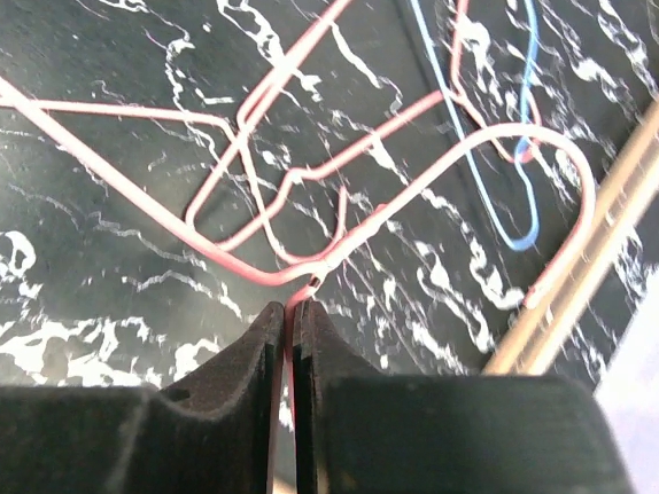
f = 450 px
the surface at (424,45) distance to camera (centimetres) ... 33.5
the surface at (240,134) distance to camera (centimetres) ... 27.0
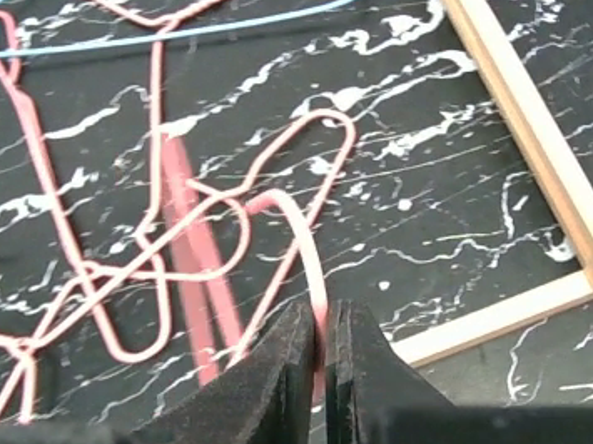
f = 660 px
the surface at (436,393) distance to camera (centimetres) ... 9.1
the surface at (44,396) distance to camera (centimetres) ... 38.2
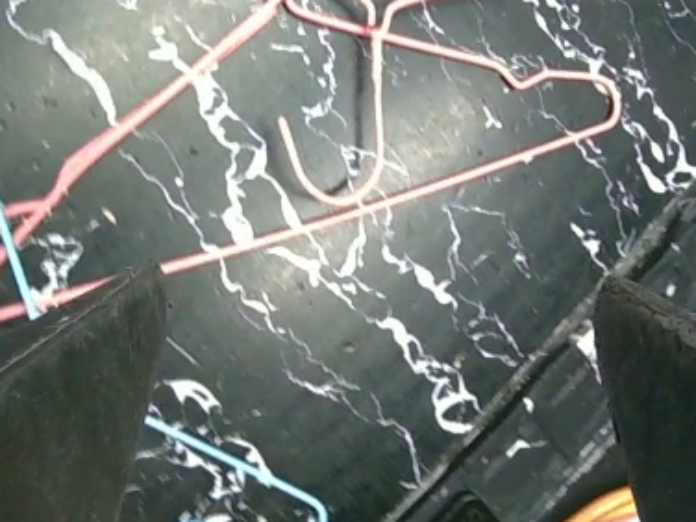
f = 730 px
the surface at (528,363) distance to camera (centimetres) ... 45.1
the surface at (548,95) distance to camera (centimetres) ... 43.2
